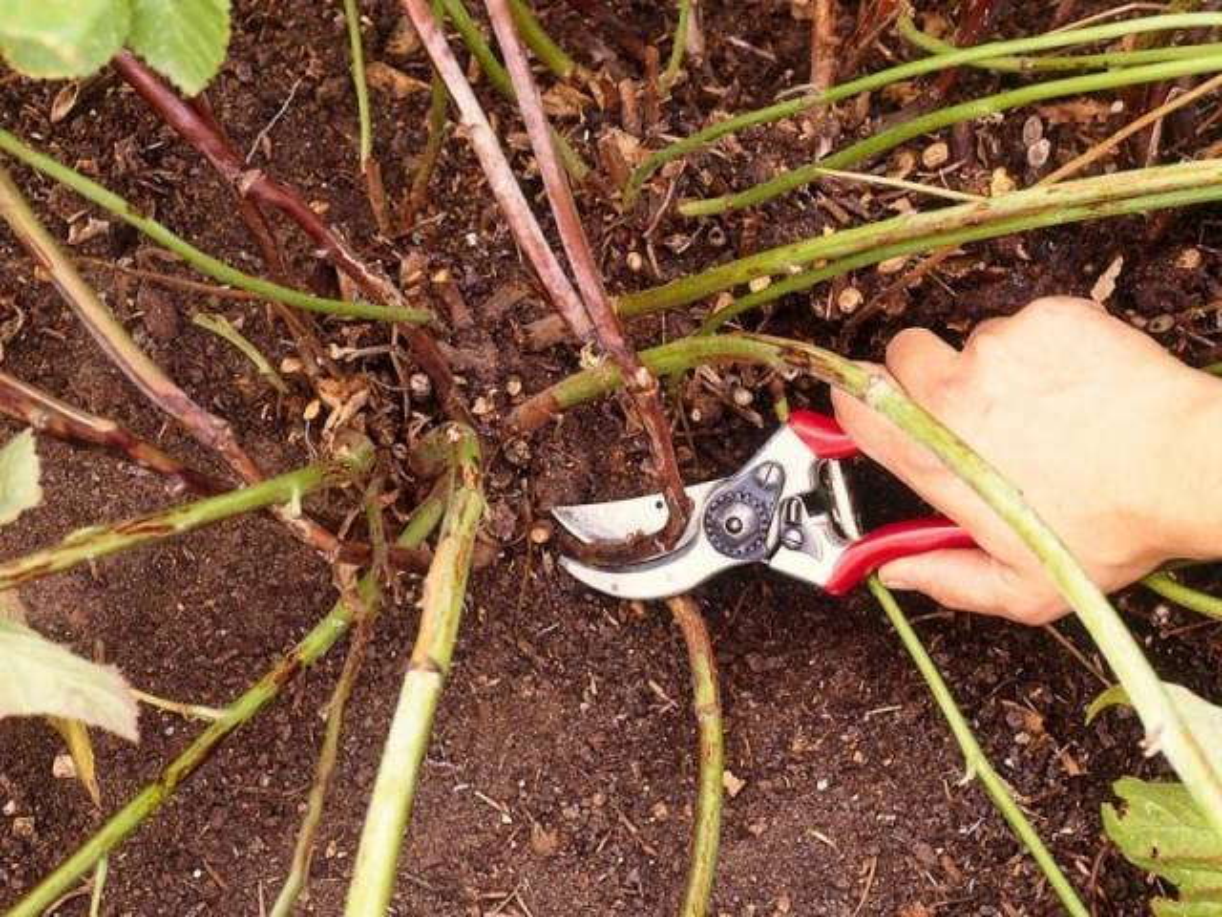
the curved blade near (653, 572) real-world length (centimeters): 6.8
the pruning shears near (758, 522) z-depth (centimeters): 82.9
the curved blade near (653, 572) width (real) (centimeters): 1.5
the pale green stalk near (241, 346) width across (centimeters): 0.5
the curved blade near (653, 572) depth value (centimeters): 83.9
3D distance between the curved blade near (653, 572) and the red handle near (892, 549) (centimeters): 9.4
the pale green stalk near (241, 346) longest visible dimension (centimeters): 4.7
